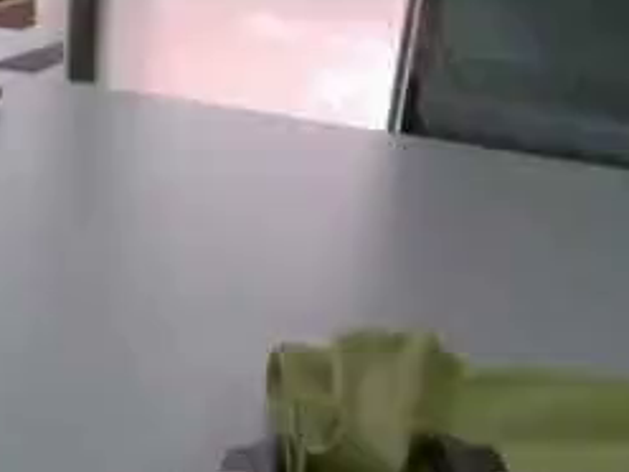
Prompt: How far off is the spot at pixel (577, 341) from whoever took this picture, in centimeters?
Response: 33.0cm.

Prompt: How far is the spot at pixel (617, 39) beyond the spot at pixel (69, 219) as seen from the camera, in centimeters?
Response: 109.2cm.

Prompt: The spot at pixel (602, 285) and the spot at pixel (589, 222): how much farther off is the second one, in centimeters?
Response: 9.9cm.

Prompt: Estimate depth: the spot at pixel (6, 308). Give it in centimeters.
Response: 29.3cm.

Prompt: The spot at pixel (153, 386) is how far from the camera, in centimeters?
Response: 25.7cm.

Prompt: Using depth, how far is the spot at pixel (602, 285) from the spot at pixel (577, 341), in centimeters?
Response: 7.4cm.

